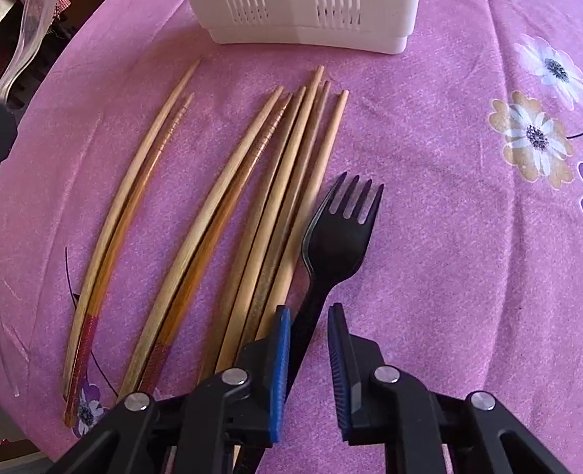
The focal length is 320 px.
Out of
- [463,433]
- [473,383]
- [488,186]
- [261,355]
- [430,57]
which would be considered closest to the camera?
[463,433]

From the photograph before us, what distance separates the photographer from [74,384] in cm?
14.2

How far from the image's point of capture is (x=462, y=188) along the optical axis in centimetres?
13.6

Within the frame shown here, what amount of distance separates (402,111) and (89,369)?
8.98 inches

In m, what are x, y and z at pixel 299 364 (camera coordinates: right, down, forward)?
(0.003, 0.055, 0.128)

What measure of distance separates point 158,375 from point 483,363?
156 millimetres

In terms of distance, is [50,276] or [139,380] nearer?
[139,380]

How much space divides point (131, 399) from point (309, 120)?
0.14 meters

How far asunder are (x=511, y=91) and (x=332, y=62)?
114 mm

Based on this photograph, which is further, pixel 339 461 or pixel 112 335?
pixel 112 335

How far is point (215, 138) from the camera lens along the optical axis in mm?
165

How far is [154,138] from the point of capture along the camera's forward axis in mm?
173

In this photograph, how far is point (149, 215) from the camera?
0.16 m

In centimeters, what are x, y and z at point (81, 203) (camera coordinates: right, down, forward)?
(-13.8, -2.2, 17.2)

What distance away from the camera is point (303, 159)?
0.488ft

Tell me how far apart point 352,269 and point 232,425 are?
0.259 feet

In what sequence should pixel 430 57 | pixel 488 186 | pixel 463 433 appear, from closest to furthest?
pixel 463 433 < pixel 488 186 < pixel 430 57

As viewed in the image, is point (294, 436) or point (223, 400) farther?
point (294, 436)

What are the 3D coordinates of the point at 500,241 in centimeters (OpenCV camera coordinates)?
(10.0, 0.2, 12.7)

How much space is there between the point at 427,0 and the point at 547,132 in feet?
0.44

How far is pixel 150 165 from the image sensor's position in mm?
166

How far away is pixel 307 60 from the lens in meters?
0.17

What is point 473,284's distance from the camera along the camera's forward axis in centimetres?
12.5
